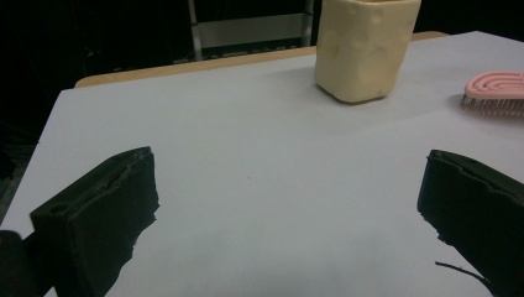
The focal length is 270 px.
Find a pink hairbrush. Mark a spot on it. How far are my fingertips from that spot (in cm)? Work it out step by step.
Where the fingertips would meet: pixel (286, 164), depth ≈ 11.2 cm
Pink hairbrush: pixel (493, 95), depth ≈ 28.3 cm
Forward = object depth − fingertip depth = 28.3 − 11.2 = 17.1 cm
Right of the fingertips ≈ 23.7 cm
Down from the fingertips ≈ -6.2 cm
Straight-line distance = √(forward² + right² + down²) = √(17.1² + 23.7² + (-6.2)²) = 29.9 cm
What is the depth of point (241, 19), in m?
1.67
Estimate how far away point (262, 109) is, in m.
0.31
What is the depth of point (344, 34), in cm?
28.1
